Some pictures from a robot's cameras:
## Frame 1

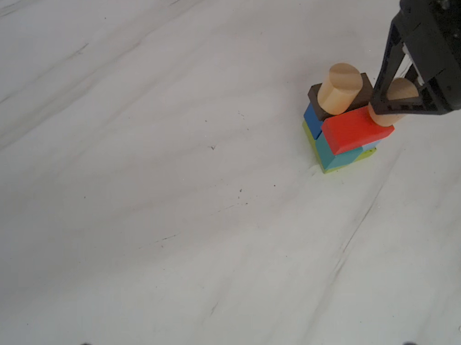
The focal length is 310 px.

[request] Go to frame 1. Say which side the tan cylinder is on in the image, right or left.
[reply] right
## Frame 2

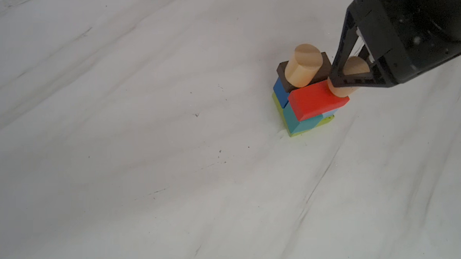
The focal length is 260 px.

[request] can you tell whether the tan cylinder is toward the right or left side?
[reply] right
